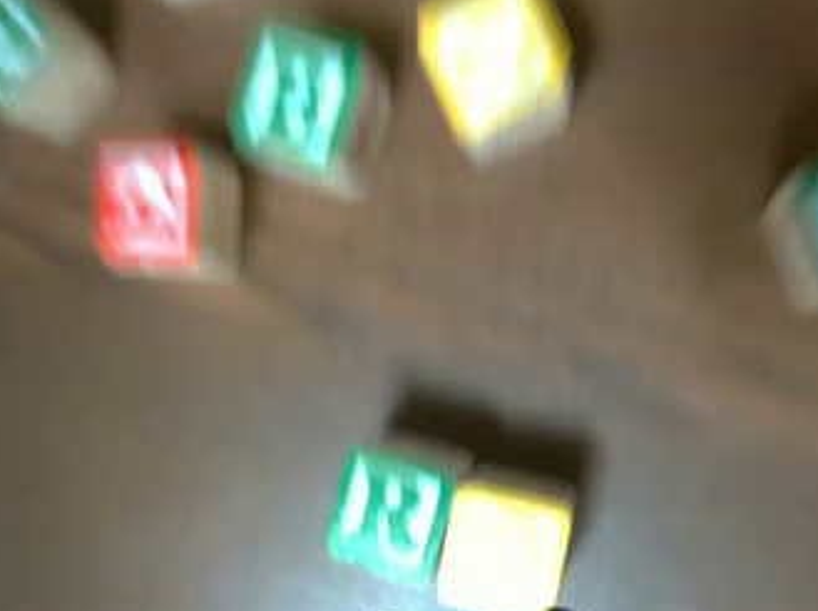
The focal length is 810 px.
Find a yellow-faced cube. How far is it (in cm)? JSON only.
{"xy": [510, 527], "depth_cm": 20.3}
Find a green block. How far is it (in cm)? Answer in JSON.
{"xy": [394, 505], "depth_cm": 21.0}
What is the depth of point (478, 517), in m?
0.20
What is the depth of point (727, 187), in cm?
21.8
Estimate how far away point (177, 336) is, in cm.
25.2
